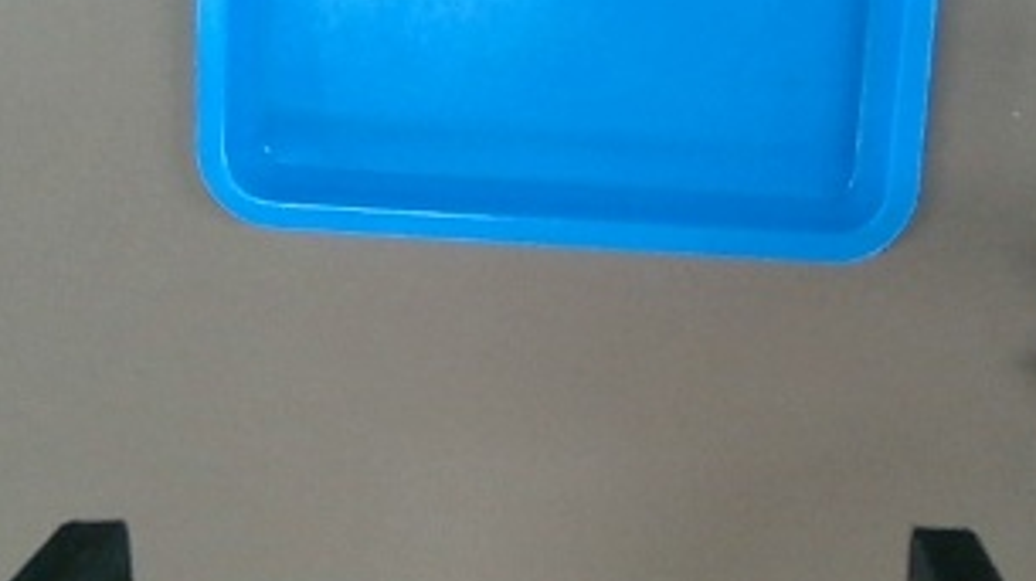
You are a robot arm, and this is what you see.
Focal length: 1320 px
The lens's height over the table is sixty-two centimetres.
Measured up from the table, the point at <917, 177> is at three centimetres.
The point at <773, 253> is three centimetres above the table.
